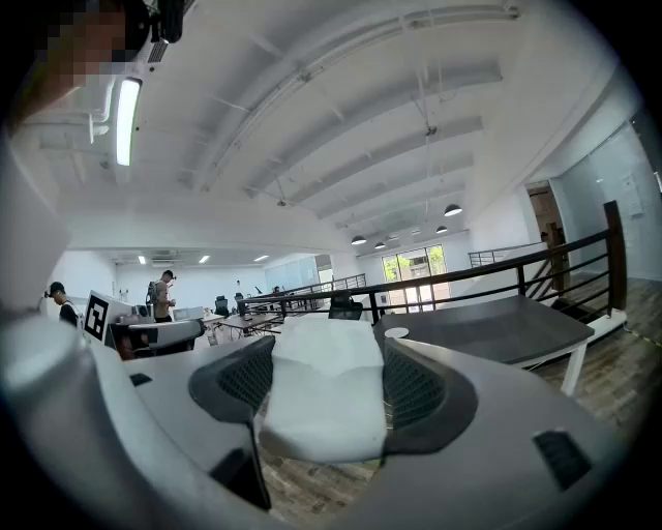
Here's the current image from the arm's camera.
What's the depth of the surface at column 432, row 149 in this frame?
283.0 cm
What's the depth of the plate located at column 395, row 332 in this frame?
90.4 cm
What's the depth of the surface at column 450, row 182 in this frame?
405.7 cm
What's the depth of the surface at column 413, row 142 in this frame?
271.4 cm
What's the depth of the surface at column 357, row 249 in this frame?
747.3 cm
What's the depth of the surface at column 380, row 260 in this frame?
708.6 cm
